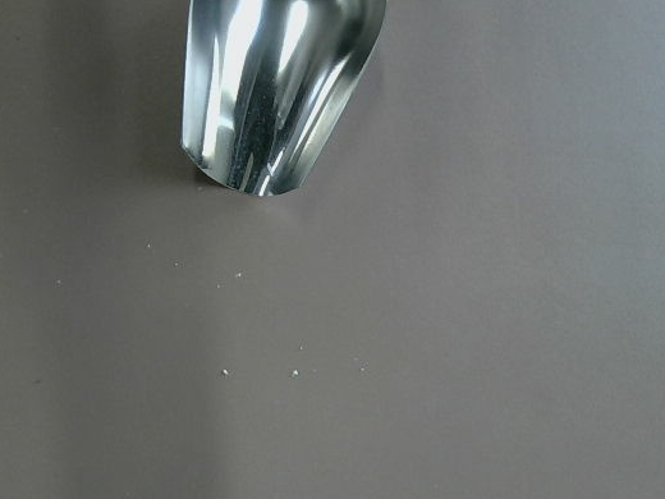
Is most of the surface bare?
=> Yes, most of the surface is bare.
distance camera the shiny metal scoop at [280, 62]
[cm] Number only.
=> 30.8
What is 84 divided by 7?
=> 84 divided by 7 is 12.
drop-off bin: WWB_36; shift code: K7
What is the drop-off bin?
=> The drop-off bin is WWB_36.
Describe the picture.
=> A shiny, curved metal scoop reaches in from the top over a plain grey-brown surface dotted with a few tiny pale crumbs.
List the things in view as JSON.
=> ["shiny metal scoop", "small pale crumbs", "grey-brown surface"]
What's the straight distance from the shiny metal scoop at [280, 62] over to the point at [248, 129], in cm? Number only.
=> 3.9
